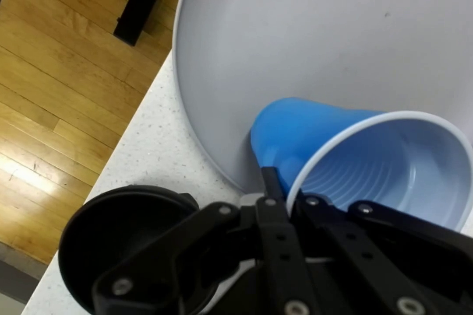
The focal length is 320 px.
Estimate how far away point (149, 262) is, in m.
0.095
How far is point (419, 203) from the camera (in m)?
0.160
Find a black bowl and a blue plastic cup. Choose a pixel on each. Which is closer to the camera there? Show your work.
Black bowl: pixel (121, 220), depth ~ 25.3 cm
Blue plastic cup: pixel (391, 159), depth ~ 16.8 cm
Depths: 16.8 < 25.3
Answer: blue plastic cup
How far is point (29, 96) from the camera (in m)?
1.137
